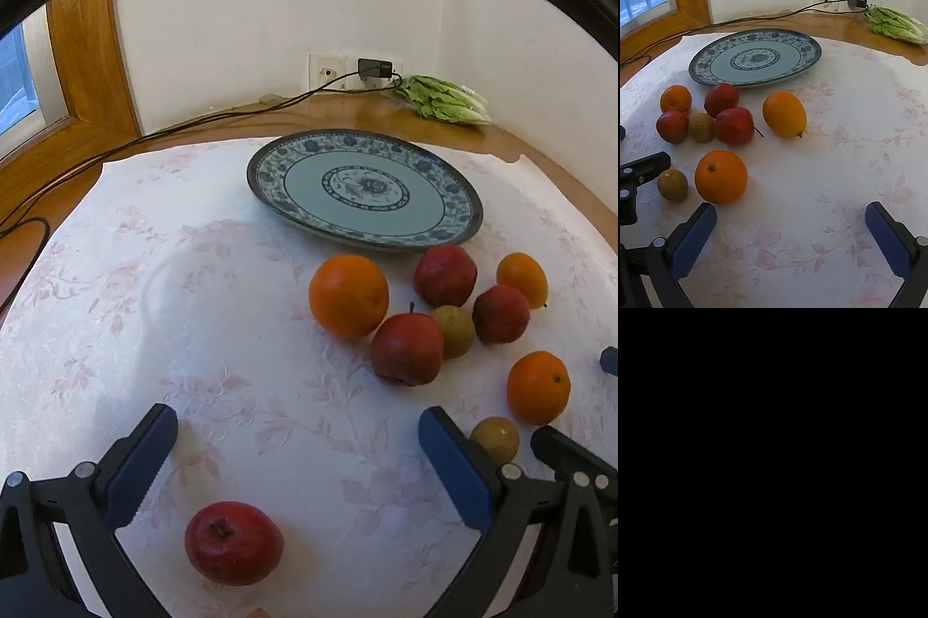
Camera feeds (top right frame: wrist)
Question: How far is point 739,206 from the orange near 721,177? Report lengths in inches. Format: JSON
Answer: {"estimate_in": 1.0}

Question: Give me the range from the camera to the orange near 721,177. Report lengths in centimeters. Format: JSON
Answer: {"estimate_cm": 10.1}

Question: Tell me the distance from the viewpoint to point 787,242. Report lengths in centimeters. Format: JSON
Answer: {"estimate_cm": 9.8}

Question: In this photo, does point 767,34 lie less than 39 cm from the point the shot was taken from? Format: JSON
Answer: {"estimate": true}

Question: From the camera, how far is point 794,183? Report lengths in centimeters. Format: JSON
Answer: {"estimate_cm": 12.1}

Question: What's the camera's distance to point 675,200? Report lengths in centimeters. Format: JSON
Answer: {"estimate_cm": 11.3}

